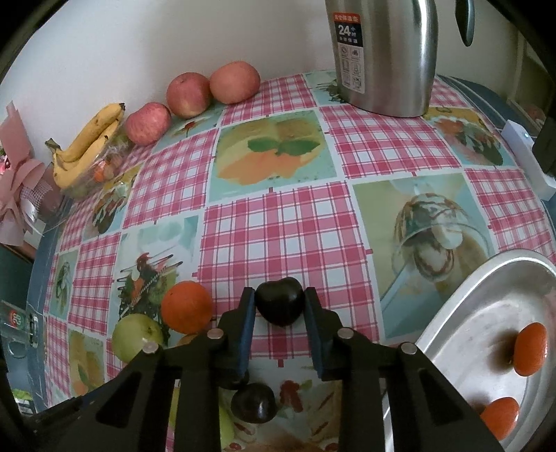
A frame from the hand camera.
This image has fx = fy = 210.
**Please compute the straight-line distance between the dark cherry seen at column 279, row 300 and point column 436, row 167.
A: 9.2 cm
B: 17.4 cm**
B

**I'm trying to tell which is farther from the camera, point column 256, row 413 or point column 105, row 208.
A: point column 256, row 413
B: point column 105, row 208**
B

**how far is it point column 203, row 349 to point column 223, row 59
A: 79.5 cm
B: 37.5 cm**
B

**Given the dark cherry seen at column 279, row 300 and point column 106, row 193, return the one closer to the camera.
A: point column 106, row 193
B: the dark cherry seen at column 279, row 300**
B

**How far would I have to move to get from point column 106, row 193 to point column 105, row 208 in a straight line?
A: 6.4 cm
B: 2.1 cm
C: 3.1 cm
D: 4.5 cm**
D

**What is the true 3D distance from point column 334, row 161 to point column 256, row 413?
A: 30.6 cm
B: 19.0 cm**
B

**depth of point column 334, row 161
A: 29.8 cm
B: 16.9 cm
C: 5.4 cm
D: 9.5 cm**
B

